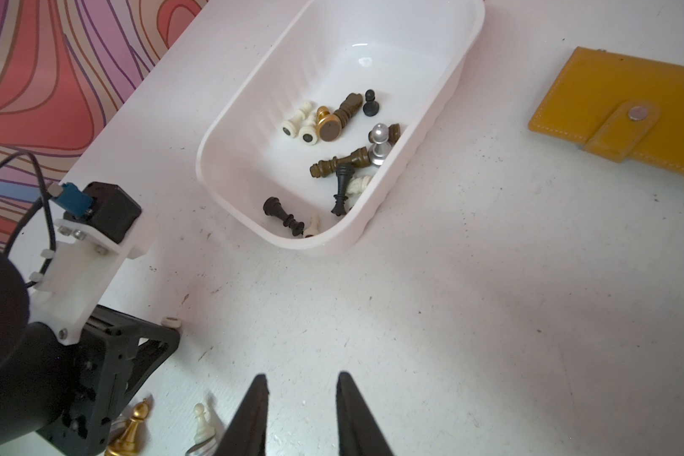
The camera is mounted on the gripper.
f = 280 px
(1) In the gripper's frame, what's the up/down move from the current aim to the white storage box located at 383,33?
Solution: up by 12.4 cm
(2) In the gripper's frame, what's the up/down move from the current aim to the yellow wallet?
Solution: up by 6.8 cm
(3) In the gripper's frame, what's the up/down move from the current aim to the white pawn located at 290,125?
Solution: up by 4.1 cm
(4) Relative to the gripper, how far over to the left or right is the yellow wallet?
Solution: right by 22.6 cm
(5) Operator question: is the white storage box to the gripper's left in this view? Yes or no?
Solution: no
